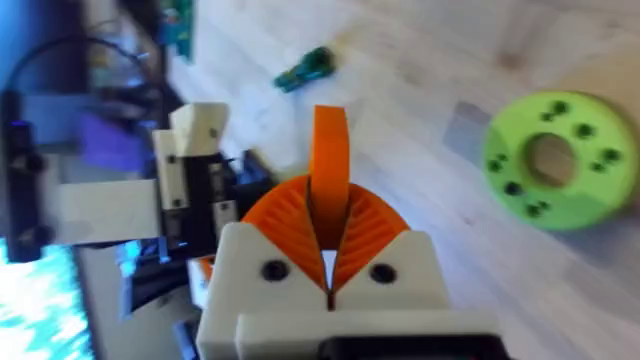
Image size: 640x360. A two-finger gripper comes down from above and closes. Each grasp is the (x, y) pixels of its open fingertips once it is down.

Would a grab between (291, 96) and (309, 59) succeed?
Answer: No

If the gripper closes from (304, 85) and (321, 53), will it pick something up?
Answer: No

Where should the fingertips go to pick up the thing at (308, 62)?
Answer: [[299, 49], [314, 100]]

